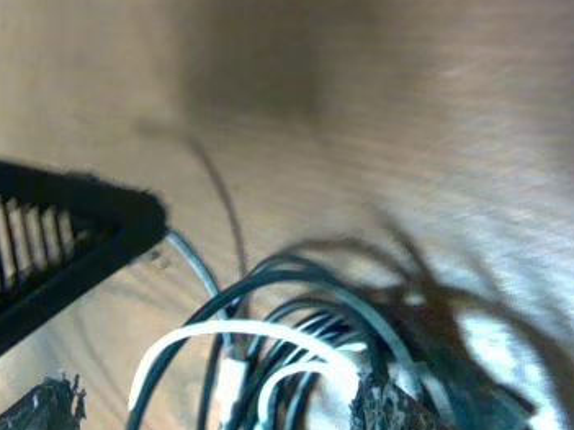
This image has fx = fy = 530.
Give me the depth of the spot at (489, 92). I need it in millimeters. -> Approximately 172 mm
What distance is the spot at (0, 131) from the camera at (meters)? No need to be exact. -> Approximately 0.41 m
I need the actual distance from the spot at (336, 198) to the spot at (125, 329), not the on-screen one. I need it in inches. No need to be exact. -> Approximately 6 in
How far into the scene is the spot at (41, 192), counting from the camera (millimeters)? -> Approximately 139 mm
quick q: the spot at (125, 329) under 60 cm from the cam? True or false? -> True
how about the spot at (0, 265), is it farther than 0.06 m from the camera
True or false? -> True
